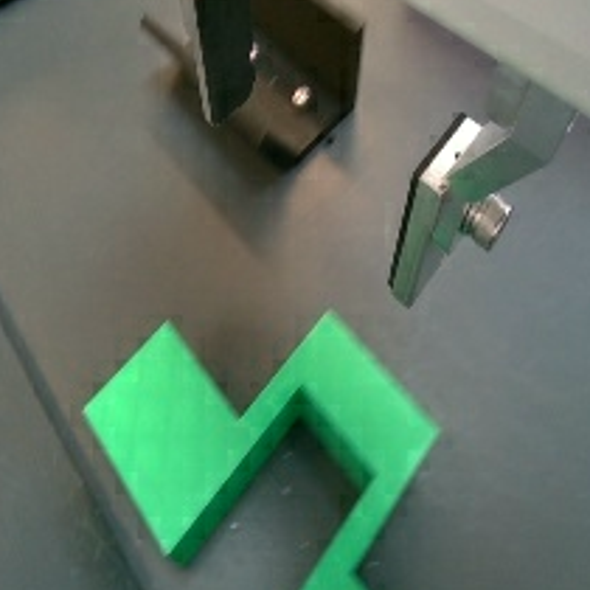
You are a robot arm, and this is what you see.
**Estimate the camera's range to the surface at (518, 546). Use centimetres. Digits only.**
19.2

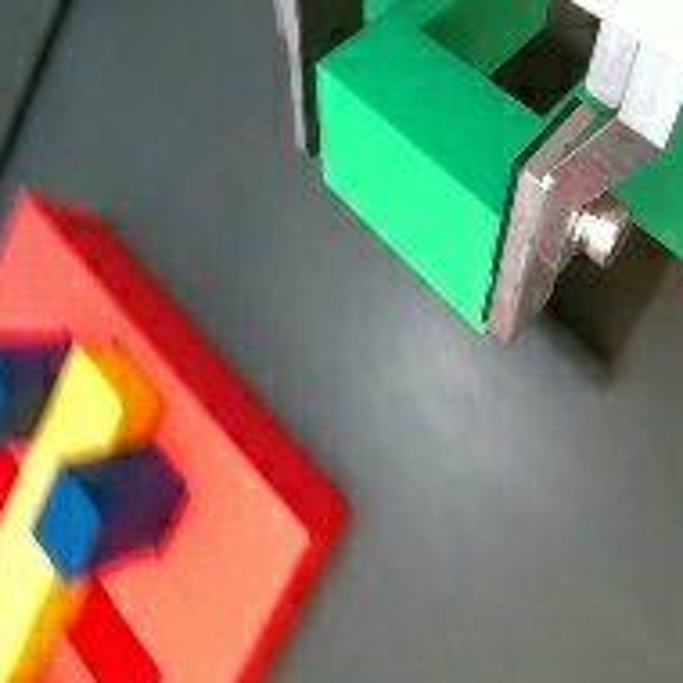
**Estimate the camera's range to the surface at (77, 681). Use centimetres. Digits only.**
32.1

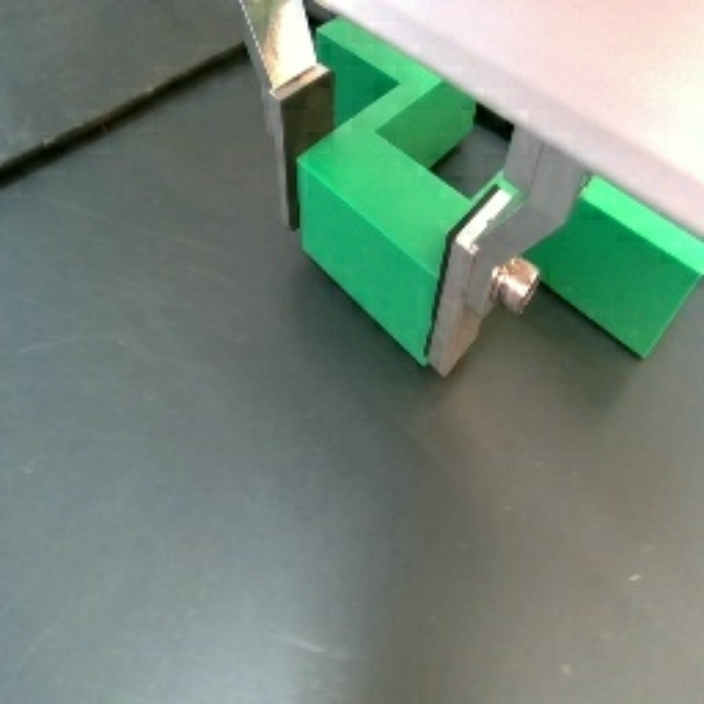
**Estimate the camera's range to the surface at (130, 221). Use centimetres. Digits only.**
18.2

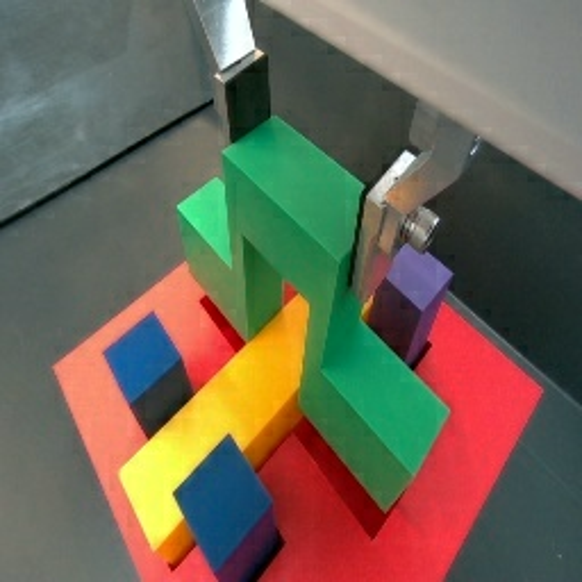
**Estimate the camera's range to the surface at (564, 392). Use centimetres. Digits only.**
28.1

